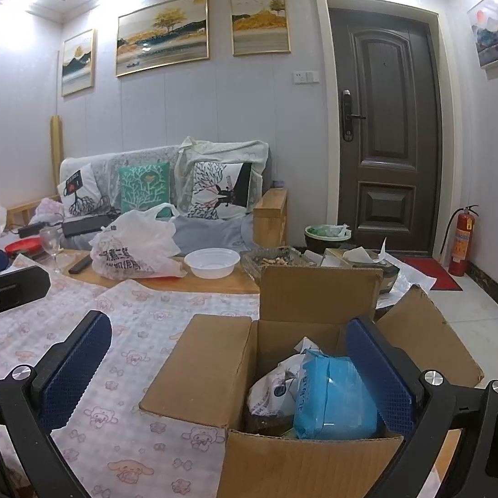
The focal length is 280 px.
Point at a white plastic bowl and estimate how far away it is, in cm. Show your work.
Location: (209, 263)
Edge pixels: (186, 263), (235, 263)
Span in pixels = 235 - 186 = 49 px
Physical span: about 12.3 cm
Distance from the camera = focal length * physical span / span in pixels = 280 * 12.3 / 49 = 70.3 cm
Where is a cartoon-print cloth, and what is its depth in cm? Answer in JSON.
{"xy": [141, 464], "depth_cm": 21.4}
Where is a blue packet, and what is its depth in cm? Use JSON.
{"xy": [336, 407], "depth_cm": 16.7}
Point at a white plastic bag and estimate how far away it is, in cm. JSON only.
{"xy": [136, 247], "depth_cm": 60.8}
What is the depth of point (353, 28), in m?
1.523
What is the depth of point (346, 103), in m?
1.731
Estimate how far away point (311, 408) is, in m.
0.169
